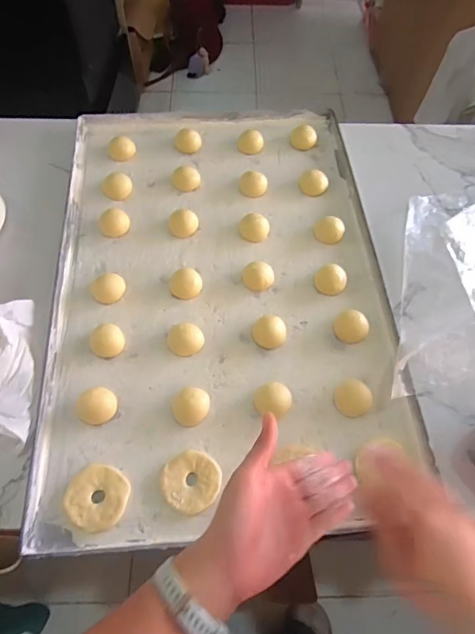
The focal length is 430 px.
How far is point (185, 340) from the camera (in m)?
0.50
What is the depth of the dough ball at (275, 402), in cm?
48.4
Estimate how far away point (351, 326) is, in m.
0.52
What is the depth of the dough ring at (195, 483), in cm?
44.5
